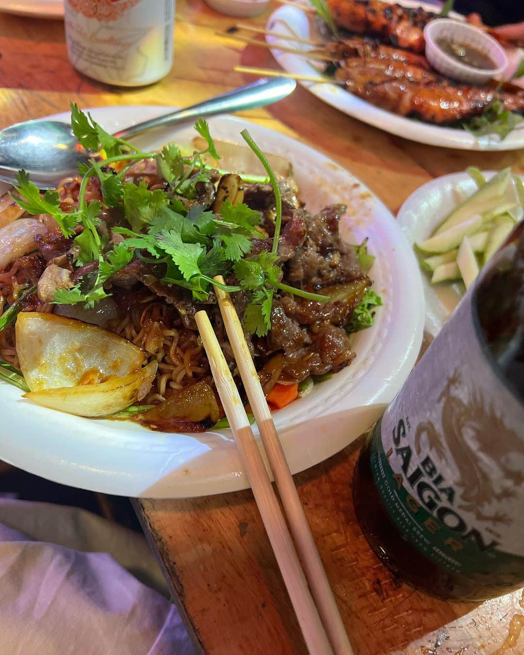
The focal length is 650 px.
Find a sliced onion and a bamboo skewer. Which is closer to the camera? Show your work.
Sliced onion: at (97, 394), depth: about 26.9 cm
Bamboo skewer: at (280, 48), depth: about 46.6 cm
Comparison: 26.9 < 46.6
Closer to the camera: sliced onion
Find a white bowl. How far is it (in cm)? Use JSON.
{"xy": [462, 37], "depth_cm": 54.0}
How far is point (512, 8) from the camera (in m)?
0.673
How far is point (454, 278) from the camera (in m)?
0.364
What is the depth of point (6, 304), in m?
0.300
